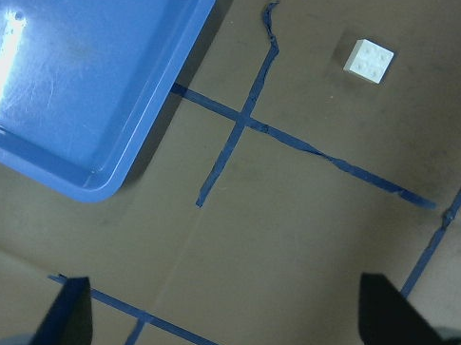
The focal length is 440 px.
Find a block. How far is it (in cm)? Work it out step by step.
Location: (369, 60)
Edge pixels: (351, 53), (386, 69)
Apparent span = √((386 - 351)² + (69 - 53)²) = 38 px
Physical span ≈ 3.6 cm
Depth = focal length × physical span / apparent span = 440 × 3.6 / 38 = 41.7 cm
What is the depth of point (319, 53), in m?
0.438
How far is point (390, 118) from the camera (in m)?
0.446
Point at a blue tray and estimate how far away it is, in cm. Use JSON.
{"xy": [46, 17], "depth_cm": 43.8}
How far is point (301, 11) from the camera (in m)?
0.433
